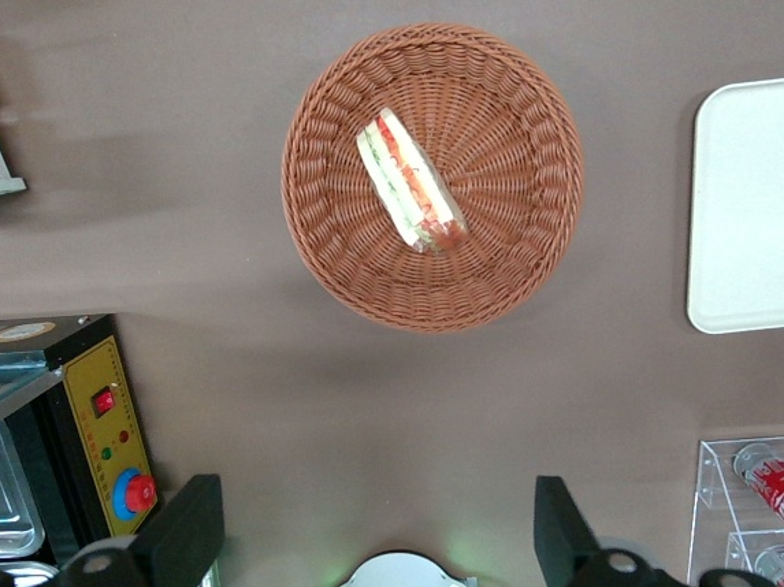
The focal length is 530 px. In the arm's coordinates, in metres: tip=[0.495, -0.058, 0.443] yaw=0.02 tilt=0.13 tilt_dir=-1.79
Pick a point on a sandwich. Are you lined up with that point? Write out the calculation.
Sandwich: pixel (409, 182)
Where the gripper would land: (420, 247)
Gap right in the picture ≈ -0.006 m
Gap up in the picture ≈ 0.075 m
Picture right, in the arm's axes = (cos(yaw), sin(yaw)) = (cos(0.02), sin(0.02)) = (1.000, 0.020)
Picture up, in the arm's axes = (-sin(yaw), cos(yaw)) = (-0.020, 1.000)
Move = gap right × picture right + gap up × picture up = -0.006 × (1.000, 0.020) + 0.075 × (-0.020, 1.000) = (-0.007, 0.075) m
Goal = tip + move = (0.495, -0.058) + (-0.007, 0.075) = (0.488, 0.017) m
Distance to move = √((-0.007)² + 0.075²) = 0.075 m
Lined up (within 0.02 m)? 0.075 ≥ 0.02, so no
